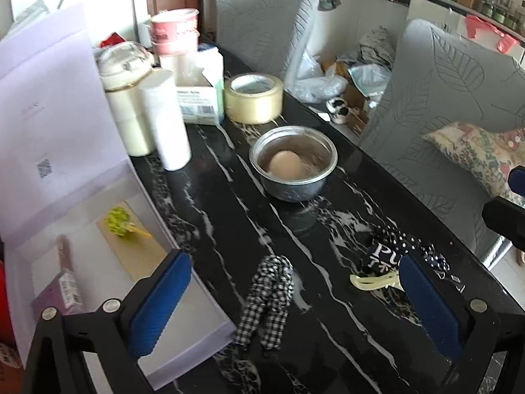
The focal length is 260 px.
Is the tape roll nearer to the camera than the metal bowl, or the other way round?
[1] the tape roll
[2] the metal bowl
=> 2
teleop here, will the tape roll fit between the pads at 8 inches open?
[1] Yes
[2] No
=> 1
